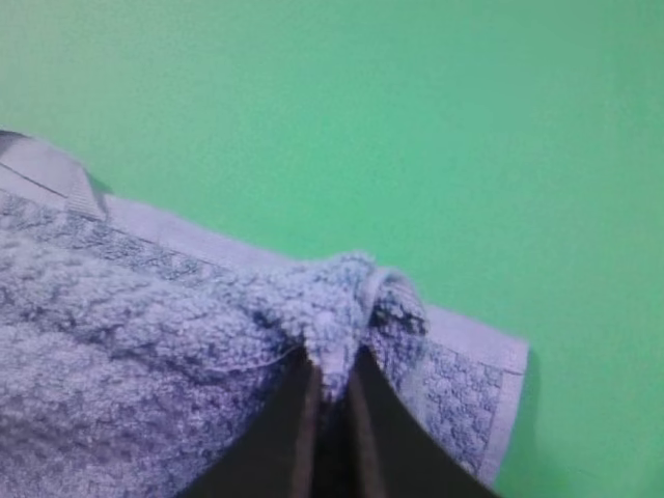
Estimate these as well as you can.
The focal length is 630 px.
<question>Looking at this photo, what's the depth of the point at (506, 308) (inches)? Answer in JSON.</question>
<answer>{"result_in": 8.6}</answer>
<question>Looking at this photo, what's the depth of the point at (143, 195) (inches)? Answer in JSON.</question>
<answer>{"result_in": 8.7}</answer>
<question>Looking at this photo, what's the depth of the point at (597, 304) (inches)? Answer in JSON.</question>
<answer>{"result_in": 8.8}</answer>
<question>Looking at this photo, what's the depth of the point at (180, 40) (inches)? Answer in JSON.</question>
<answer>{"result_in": 9.4}</answer>
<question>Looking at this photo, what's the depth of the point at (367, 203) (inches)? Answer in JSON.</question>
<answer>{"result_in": 8.9}</answer>
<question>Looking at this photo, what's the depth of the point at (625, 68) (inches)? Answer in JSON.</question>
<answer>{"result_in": 9.8}</answer>
